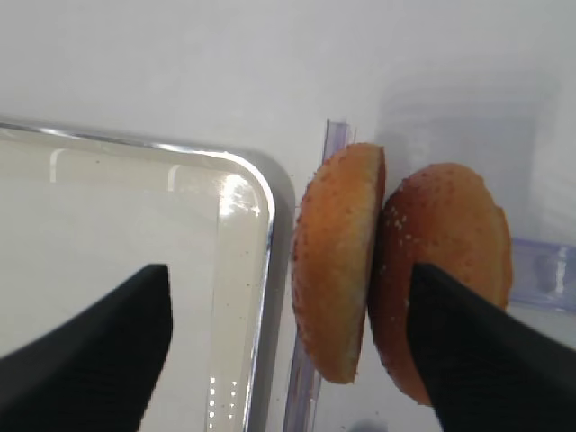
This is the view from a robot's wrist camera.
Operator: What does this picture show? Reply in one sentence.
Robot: Seen from above, two rounded orange-brown pieces lie side by side on a pale surface next to a cream tray with a shiny rim, with two blurry dark gripper fingers at the bottom.
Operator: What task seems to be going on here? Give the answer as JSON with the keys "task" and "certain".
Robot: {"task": "possibly picking up an orange-brown piece beside the tray", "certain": false}
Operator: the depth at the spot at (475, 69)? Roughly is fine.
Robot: Somewhere near 221 millimeters.
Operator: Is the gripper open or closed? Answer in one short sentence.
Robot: The gripper is open.
